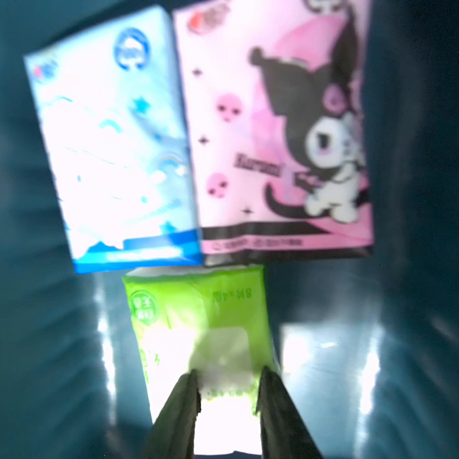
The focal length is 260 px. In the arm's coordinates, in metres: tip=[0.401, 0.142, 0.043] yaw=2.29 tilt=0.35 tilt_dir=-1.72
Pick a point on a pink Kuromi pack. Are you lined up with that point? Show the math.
Pink Kuromi pack: pixel (278, 131)
Going straight down, the gripper lands at: (226, 382)
Error right in the image ~ 0.015 m
Error up in the image ~ 0.080 m
Image right, in the arm's axes = (cos(yaw), sin(yaw)) = (cos(2.29), sin(2.29)) = (-0.659, 0.752)
Image up, in the arm's axes = (-sin(yaw), cos(yaw)) = (-0.752, -0.659)
Move = error right * image right + error up * image up = 0.015 * (-0.659, 0.752) + 0.080 * (-0.752, -0.659) = (-0.070, -0.041) m
Goal = tip + move = (0.401, 0.142) + (-0.070, -0.041) = (0.331, 0.101) m
Distance to move = sqrt((-0.070)**2 + (-0.041)**2) = 0.081 m
Lined up (within 0.02 m)? 0.081 >= 0.02, so no
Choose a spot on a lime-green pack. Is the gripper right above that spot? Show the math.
Lime-green pack: pixel (199, 318)
Going straight down, the gripper lands at: (226, 382)
Error right in the image ~ -0.009 m
Error up in the image ~ 0.024 m
Image right, in the arm's axes = (cos(yaw), sin(yaw)) = (cos(2.29), sin(2.29)) = (-0.659, 0.752)
Image up, in the arm's axes = (-sin(yaw), cos(yaw)) = (-0.752, -0.659)
Move = error right * image right + error up * image up = -0.009 * (-0.659, 0.752) + 0.024 * (-0.752, -0.659) = (-0.012, -0.023) m
Goal = tip + move = (0.401, 0.142) + (-0.012, -0.023) = (0.389, 0.119) m
Distance to move = sqrt((-0.012)**2 + (-0.023)**2) = 0.026 m
Lined up (within 0.02 m)? 0.026 >= 0.02, so no
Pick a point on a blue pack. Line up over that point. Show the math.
Blue pack: pixel (116, 150)
Going straight down, the gripper lands at: (226, 382)
Error right in the image ~ -0.037 m
Error up in the image ~ 0.076 m
Image right, in the arm's axes = (cos(yaw), sin(yaw)) = (cos(2.29), sin(2.29)) = (-0.659, 0.752)
Image up, in the arm's axes = (-sin(yaw), cos(yaw)) = (-0.752, -0.659)
Move = error right * image right + error up * image up = -0.037 * (-0.659, 0.752) + 0.076 * (-0.752, -0.659) = (-0.033, -0.078) m
Goal = tip + move = (0.401, 0.142) + (-0.033, -0.078) = (0.368, 0.064) m
Distance to move = sqrt((-0.033)**2 + (-0.078)**2) = 0.085 m
Lined up before moving (within 0.02 m)? 0.085 >= 0.02, so no
